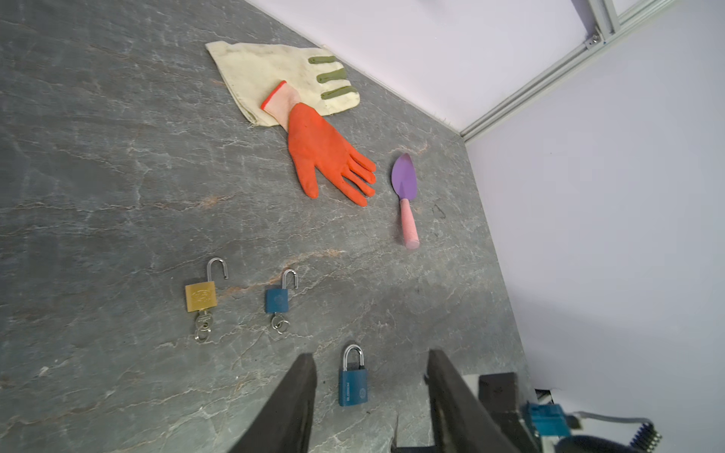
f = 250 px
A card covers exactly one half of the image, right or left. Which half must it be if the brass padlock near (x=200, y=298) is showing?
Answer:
right
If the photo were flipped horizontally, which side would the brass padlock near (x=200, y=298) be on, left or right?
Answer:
right
